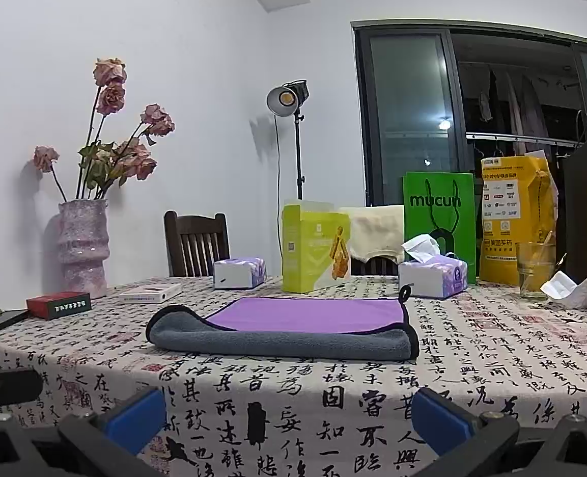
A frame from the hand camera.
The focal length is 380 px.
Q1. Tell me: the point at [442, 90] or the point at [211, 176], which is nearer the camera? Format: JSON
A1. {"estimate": "point at [211, 176]"}

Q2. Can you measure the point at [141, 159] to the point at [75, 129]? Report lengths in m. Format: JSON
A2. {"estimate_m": 0.31}

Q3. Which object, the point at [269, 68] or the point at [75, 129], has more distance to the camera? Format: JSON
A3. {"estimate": "point at [269, 68]"}

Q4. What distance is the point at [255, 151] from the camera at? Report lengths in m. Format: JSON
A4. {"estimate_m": 2.25}

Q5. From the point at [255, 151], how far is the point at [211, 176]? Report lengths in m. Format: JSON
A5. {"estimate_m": 0.60}

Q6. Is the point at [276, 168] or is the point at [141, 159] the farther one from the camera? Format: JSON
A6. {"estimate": "point at [276, 168]"}

